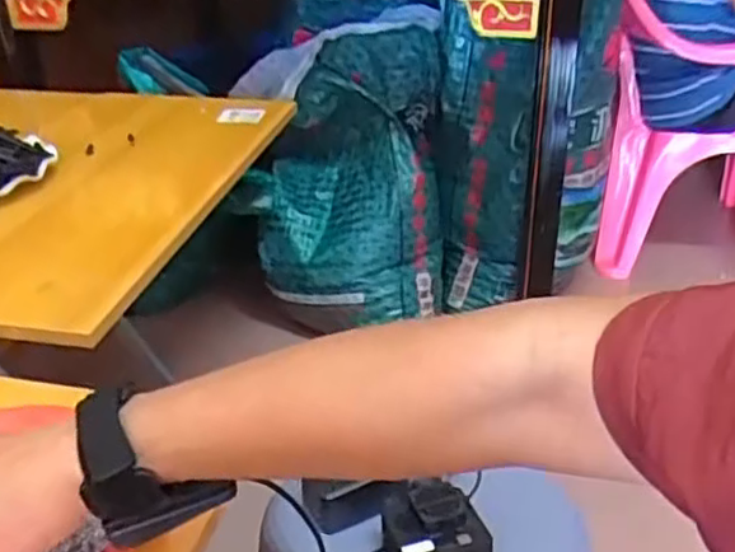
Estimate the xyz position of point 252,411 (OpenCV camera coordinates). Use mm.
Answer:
(-50, 59, 344)

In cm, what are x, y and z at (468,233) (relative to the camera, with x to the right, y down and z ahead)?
(19.2, -7.9, 152.0)

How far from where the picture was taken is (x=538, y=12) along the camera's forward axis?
116.1cm

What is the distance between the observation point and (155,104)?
117.3 centimetres

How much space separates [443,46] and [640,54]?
1.221 ft

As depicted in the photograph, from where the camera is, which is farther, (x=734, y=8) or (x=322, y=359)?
(x=734, y=8)

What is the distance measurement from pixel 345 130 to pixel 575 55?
1.383 ft

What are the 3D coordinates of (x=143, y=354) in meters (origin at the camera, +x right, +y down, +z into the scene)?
(-0.338, 0.119, 1.195)

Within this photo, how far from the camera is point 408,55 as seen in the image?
139.9 cm

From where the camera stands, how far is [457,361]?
12.88 inches

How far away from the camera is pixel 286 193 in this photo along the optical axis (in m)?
1.445

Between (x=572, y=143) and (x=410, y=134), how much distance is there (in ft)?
0.966

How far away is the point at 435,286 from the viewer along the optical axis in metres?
1.491

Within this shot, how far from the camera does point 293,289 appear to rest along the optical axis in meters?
1.457

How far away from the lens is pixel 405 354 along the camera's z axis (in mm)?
333

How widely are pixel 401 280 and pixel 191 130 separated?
46.0 cm

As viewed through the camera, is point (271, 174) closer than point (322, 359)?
No

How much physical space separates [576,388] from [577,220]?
1204 millimetres

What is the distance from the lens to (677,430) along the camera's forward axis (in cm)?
26.7

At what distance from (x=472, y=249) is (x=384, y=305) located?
233 mm
